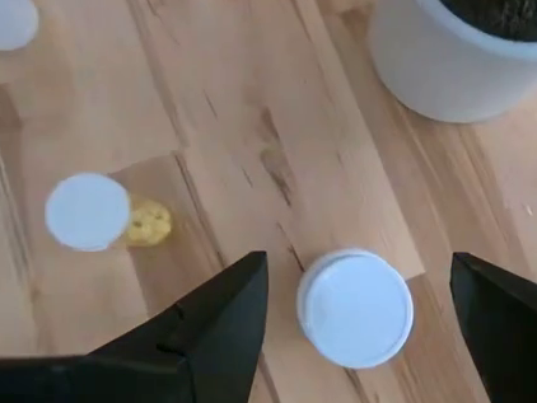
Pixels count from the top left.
I want to know how far the plant pot near (491, 43) is from the camera. Answer in inches.

5.7

Need to align with the plant pot near (491, 43): what's my horizontal and vertical correction? Answer in inches.

right: 1.9; up: 2.2

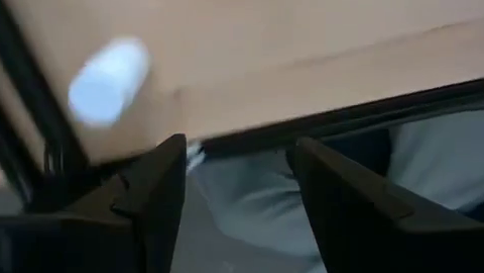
I want to know how far the black frame rail near (25, 75) is from the camera. Answer in inches.

11.0

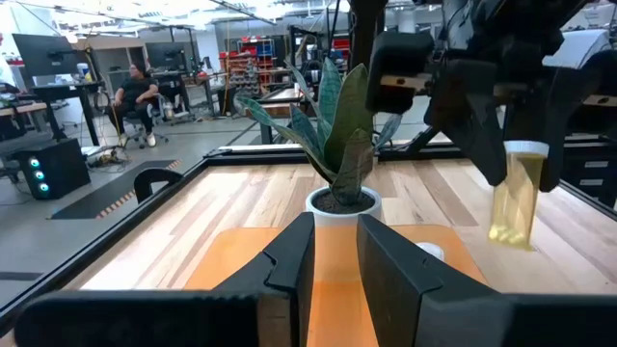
I want to know how far the small translucent pill bottle is from the camera. Answer in inches.

7.9

